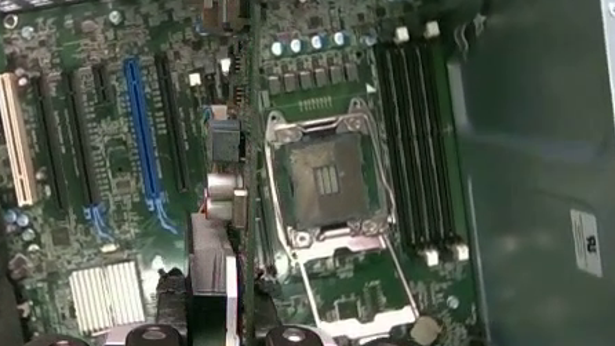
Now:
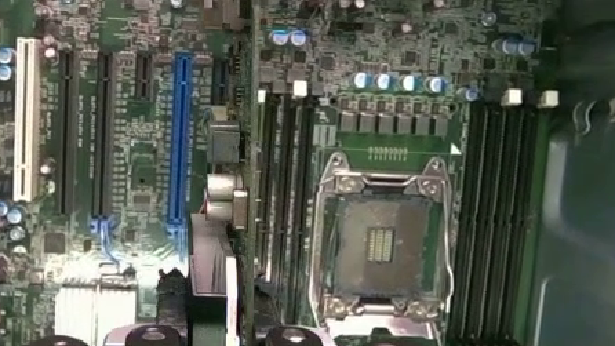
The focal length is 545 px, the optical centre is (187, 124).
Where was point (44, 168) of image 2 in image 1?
[39, 176]
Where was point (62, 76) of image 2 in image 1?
[37, 98]
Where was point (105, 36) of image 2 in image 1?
[65, 59]
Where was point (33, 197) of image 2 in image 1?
[35, 201]
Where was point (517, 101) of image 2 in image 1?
[405, 37]
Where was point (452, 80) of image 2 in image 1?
[354, 32]
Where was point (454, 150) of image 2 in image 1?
[369, 89]
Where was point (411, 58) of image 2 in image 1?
[315, 22]
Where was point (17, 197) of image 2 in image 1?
[21, 203]
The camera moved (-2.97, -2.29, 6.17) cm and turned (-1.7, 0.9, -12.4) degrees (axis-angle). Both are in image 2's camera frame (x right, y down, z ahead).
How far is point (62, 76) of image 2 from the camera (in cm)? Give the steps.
Same point in image 1: (37, 98)
Lens distortion: small
Corrected for the turn = (37, 98) rotated by (1.7, -0.9, 12.4) degrees = (38, 49)
Parallax in y = 49 - 76 = -27 px
Pixels from centre = 49 - 124 = -75 px
Depth = (focal length × move down - pixels from centre × move ahead) / parallax = (545 × (-2.29) - (-75) × 6.17) / (-27) = (-1248.05 - (-462.75)) / (-27) = -785.3 / (-27) = 29.1 cm
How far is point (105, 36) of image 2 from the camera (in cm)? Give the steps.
Same point in image 1: (65, 59)
Lens distortion: small
Corrected for the turn = (65, 59) rotated by (1.7, -0.9, 12.4) degrees = (74, 17)
Parallax in x = 74 - 105 = -31 px
Pixels from centre = 74 - 187 = -113 px
Depth = (focal length × move right - pixels from centre × move ahead) / parallax = (545 × (-2.97) - (-113) × 6.17) / (-31) = (-1618.65 - (-697.21)) / (-31) = -921.44 / (-31) = 29.7 cm
